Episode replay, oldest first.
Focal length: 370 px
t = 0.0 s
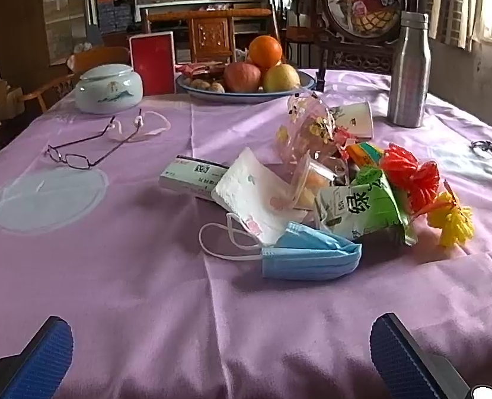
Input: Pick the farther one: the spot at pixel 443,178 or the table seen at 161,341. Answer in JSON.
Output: {"result": "spot at pixel 443,178"}
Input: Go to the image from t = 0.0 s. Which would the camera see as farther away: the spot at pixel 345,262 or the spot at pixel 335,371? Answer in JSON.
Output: {"result": "spot at pixel 345,262"}
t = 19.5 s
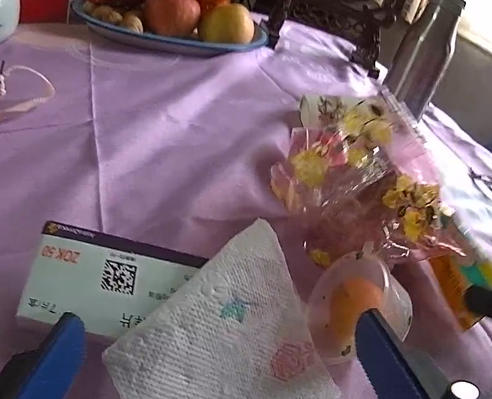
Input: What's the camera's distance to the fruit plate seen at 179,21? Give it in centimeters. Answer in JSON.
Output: {"result_cm": 44.0}
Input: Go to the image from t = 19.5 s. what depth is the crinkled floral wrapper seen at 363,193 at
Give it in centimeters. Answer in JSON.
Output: {"result_cm": 17.6}
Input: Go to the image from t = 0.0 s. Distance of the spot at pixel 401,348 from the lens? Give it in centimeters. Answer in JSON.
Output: {"result_cm": 9.2}
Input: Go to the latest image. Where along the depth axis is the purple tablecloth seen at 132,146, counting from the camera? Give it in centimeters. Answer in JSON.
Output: {"result_cm": 25.2}
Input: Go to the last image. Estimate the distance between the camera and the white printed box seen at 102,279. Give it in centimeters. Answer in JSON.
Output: {"result_cm": 13.3}
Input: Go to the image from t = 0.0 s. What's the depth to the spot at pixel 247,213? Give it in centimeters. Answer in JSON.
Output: {"result_cm": 31.7}
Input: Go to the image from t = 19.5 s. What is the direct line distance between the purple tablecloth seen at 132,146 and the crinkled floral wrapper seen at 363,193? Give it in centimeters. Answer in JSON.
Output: {"result_cm": 16.3}
